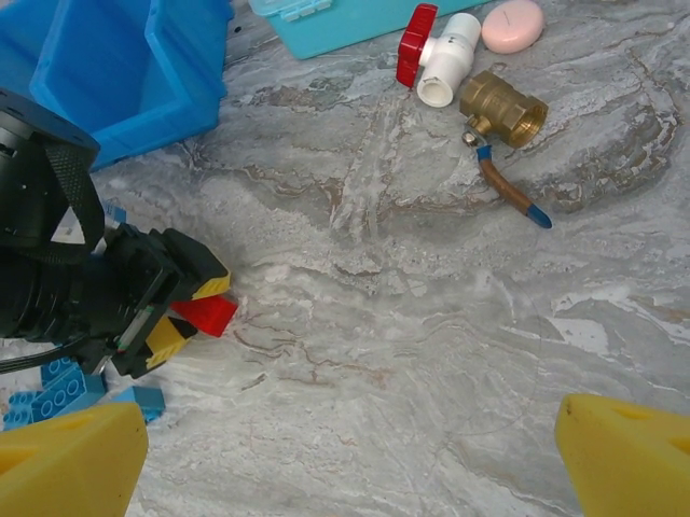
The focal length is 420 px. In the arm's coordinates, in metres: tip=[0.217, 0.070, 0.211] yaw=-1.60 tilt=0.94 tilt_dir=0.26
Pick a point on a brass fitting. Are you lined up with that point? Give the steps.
Brass fitting: at (502, 107)
Going straight down, the gripper lands at: (472, 442)
Error right in the picture ≈ 0.059 m
Error up in the picture ≈ 0.221 m
Picture right, in the arm's axes = (cos(yaw), sin(yaw)) = (cos(-1.60), sin(-1.60)) = (-0.029, -1.000)
Picture up, in the arm's axes = (-sin(yaw), cos(yaw)) = (1.000, -0.029)
Move = error right × picture right + error up × picture up = 0.059 × (-0.029, -1.000) + 0.221 × (1.000, -0.029) = (0.219, -0.065) m
Goal = tip + move = (0.217, 0.070) + (0.219, -0.065) = (0.436, 0.005) m
Distance to move = √(0.219² + (-0.065)²) = 0.228 m
Lined up (within 0.02 m)? 0.228 ≥ 0.02, so no
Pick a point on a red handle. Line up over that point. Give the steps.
Red handle: at (414, 45)
Going straight down, the gripper lands at: (472, 442)
Error right in the picture ≈ 0.003 m
Error up in the picture ≈ 0.302 m
Picture right, in the arm's axes = (cos(yaw), sin(yaw)) = (cos(-1.60), sin(-1.60)) = (-0.029, -1.000)
Picture up, in the arm's axes = (-sin(yaw), cos(yaw)) = (1.000, -0.029)
Move = error right × picture right + error up × picture up = 0.003 × (-0.029, -1.000) + 0.302 × (1.000, -0.029) = (0.302, -0.012) m
Goal = tip + move = (0.217, 0.070) + (0.302, -0.012) = (0.519, 0.058) m
Distance to move = √(0.302² + (-0.012)²) = 0.302 m
Lined up to begin with (within 0.02 m)? 0.302 ≥ 0.02, so no
